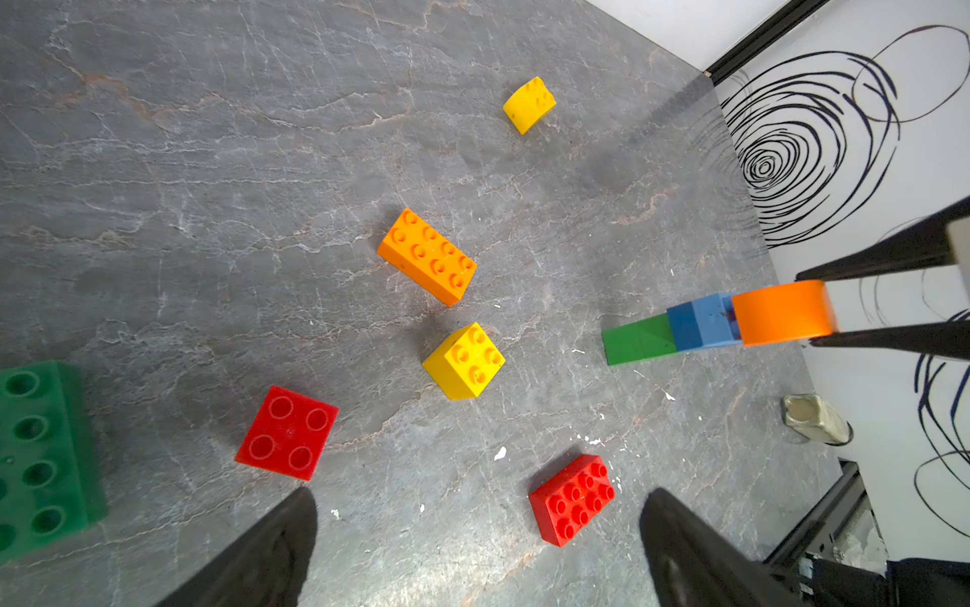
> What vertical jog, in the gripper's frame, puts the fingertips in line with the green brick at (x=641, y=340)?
2.6 inches down
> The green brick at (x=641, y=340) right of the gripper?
yes
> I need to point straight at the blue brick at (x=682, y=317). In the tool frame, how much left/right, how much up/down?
5.9 inches to the right, 1.2 inches down
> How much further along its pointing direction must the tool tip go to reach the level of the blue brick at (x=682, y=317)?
around 6.2 inches
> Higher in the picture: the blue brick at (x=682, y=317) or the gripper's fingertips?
the blue brick at (x=682, y=317)
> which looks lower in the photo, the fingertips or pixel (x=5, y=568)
pixel (x=5, y=568)
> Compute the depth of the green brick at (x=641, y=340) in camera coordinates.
around 11.4 inches
